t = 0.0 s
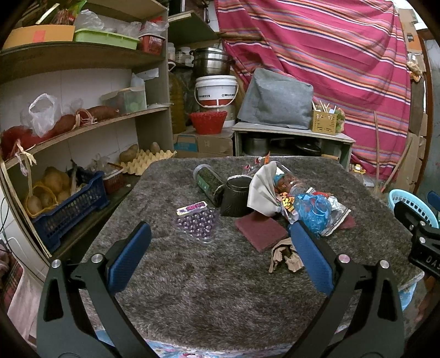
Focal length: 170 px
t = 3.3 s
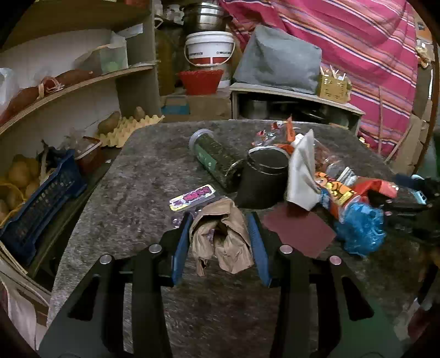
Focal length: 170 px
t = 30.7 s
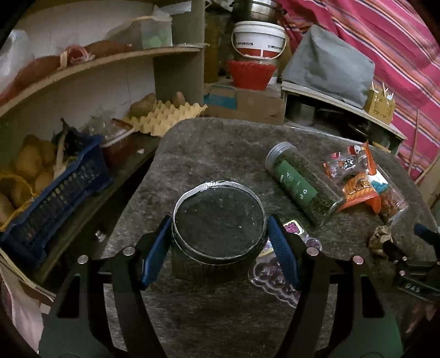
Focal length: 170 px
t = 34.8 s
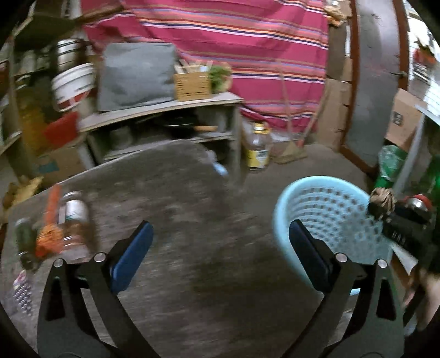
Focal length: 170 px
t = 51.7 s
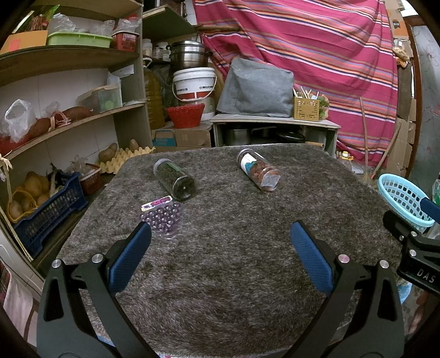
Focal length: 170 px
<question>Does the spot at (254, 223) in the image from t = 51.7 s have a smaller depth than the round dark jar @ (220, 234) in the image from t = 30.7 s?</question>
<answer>nope</answer>
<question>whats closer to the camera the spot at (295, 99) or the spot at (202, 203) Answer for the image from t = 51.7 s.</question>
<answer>the spot at (202, 203)</answer>
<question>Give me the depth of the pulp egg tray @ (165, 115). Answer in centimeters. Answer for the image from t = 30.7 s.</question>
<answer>60.4 cm</answer>
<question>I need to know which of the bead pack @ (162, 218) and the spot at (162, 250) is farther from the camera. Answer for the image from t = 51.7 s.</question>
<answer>the bead pack @ (162, 218)</answer>
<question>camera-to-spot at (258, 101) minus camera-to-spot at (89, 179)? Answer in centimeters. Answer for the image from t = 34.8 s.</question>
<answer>81.9 cm</answer>
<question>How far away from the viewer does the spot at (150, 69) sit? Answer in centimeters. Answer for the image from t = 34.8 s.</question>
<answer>60.5 cm</answer>
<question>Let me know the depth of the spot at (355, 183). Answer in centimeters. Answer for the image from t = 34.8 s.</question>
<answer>102.9 cm</answer>
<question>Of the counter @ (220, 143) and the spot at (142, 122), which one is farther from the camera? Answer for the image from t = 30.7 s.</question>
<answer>the spot at (142, 122)</answer>
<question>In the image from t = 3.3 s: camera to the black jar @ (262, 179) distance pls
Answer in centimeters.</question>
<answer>19.9 cm</answer>
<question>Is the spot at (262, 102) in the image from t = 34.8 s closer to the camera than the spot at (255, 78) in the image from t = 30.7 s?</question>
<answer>nope</answer>
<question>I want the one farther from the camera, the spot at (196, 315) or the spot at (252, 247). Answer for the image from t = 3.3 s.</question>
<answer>the spot at (196, 315)</answer>
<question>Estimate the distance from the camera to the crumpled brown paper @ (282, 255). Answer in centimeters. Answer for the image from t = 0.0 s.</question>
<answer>22.0 cm</answer>
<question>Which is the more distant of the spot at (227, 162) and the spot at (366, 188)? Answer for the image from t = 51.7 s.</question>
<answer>the spot at (227, 162)</answer>
